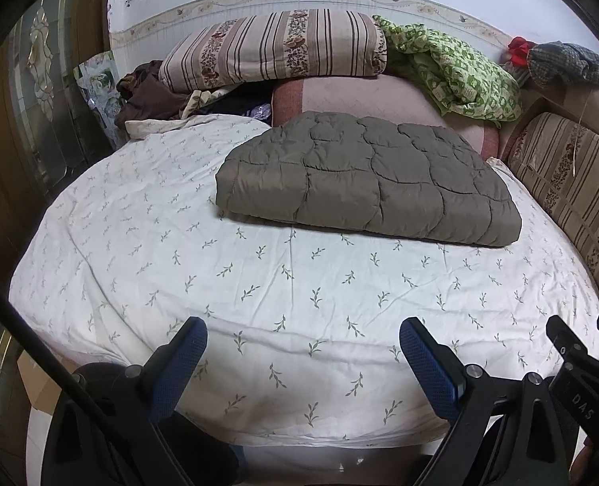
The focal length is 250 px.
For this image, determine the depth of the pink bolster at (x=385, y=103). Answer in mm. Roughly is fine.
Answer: Approximately 626 millimeters.
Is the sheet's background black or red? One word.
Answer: White.
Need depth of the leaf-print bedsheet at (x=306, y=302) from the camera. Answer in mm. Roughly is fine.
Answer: Approximately 265 millimeters.
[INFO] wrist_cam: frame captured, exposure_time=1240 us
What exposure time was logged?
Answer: The logged exposure time was 1240 us.
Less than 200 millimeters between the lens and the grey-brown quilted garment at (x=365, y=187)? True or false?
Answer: False.
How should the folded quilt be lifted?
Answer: Support it from underneath, keeping it folded.
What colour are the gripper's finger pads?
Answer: Dark blue.
